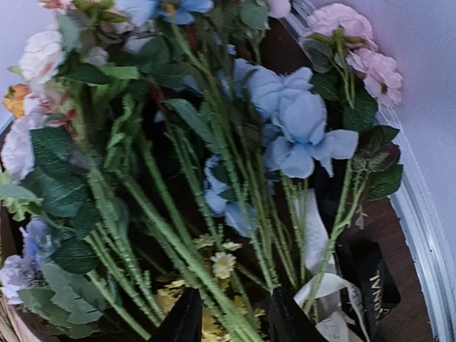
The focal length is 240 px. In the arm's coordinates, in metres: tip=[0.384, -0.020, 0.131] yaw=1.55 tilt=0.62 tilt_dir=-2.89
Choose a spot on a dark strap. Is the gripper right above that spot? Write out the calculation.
Dark strap: pixel (374, 285)
Spot straight below the gripper: (257, 258)
Offset right in the picture ≈ 0.098 m
Offset up in the picture ≈ -0.031 m
Picture right, in the arm's axes = (cos(yaw), sin(yaw)) = (cos(1.55), sin(1.55)) = (0.021, 1.000)
Picture up, in the arm's axes = (-sin(yaw), cos(yaw)) = (-1.000, 0.021)
Move = offset right × picture right + offset up × picture up = 0.098 × (0.021, 1.000) + (-0.031) × (-1.000, 0.021) = (0.033, 0.097) m
Target = tip + move = (0.384, -0.020) + (0.033, 0.097) = (0.417, 0.077) m
Length of the move = √(0.033² + 0.097²) = 0.102 m
Lined up (within 0.02 m)? 0.102 ≥ 0.02, so no
